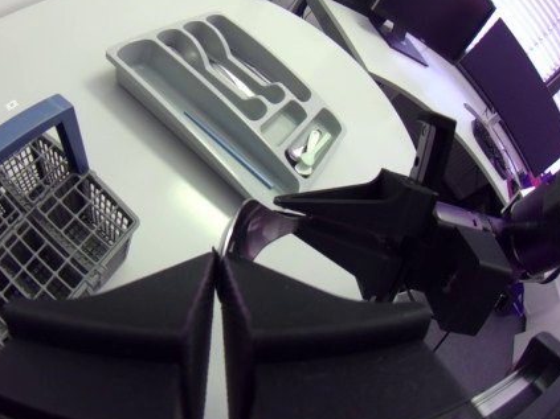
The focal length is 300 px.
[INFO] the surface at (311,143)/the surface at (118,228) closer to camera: surface at (118,228)
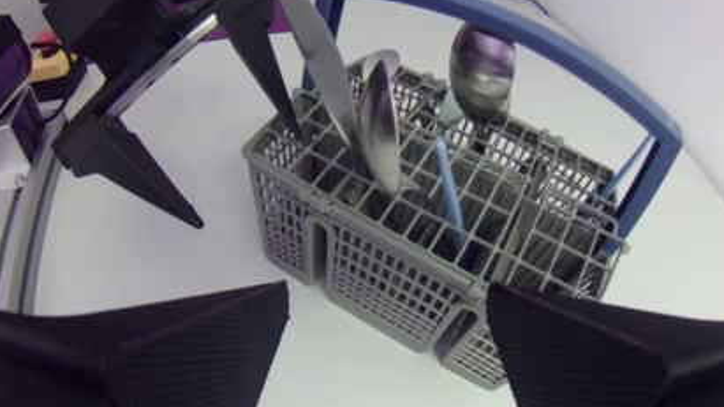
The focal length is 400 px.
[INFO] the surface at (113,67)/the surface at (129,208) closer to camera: surface at (113,67)
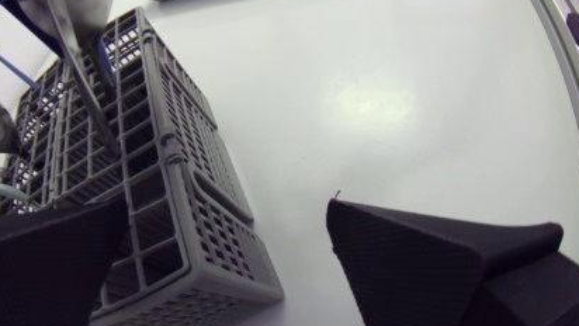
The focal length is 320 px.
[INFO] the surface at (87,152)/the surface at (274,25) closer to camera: surface at (87,152)
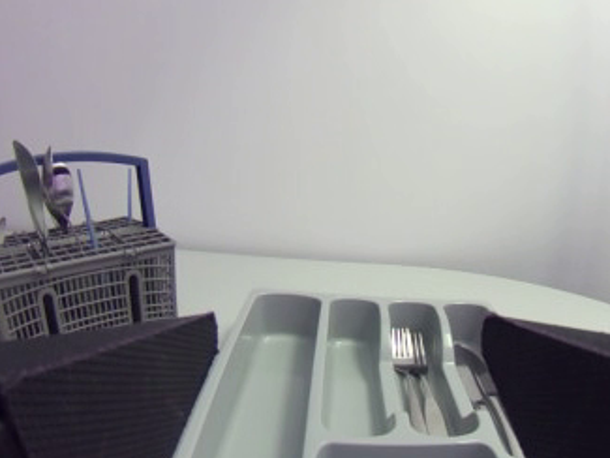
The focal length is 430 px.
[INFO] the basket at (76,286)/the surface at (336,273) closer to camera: basket at (76,286)
